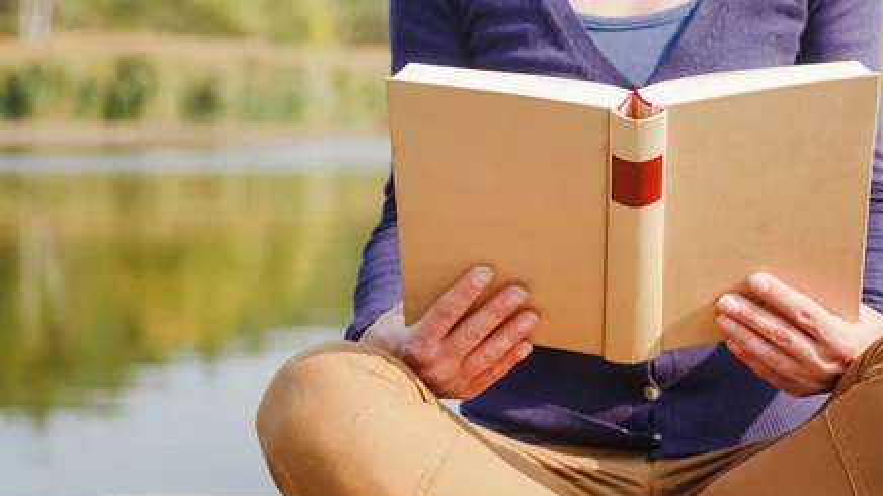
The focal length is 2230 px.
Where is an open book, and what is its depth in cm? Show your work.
Pixel: (632, 193)
Edge pixels: (397, 197), (867, 193)
Apparent size = sqrt((867 - 397)^2 + (197 - 193)^2) = 470 px
Actual size ≈ 34.3 cm
Distance from the camera = focal length * actual size / apparent size = 2230 * 34.3 / 470 = 162.7 cm
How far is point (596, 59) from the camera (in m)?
1.832
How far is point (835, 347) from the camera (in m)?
1.689
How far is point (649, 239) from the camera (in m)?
1.617
